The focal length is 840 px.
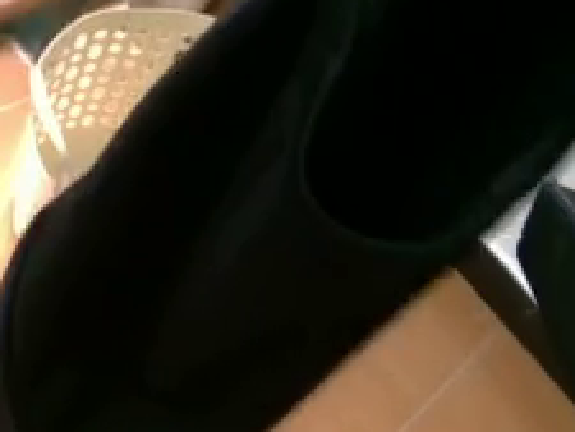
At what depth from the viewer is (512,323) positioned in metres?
1.661

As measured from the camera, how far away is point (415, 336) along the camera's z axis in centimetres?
156.2

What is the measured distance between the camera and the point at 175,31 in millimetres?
1255

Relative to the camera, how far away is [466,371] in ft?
5.141

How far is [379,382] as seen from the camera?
1.461 meters

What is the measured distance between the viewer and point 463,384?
1.544 m

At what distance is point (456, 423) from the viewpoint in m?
1.486

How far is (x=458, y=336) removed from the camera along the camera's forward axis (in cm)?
160.7

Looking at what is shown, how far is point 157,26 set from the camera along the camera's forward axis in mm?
1228
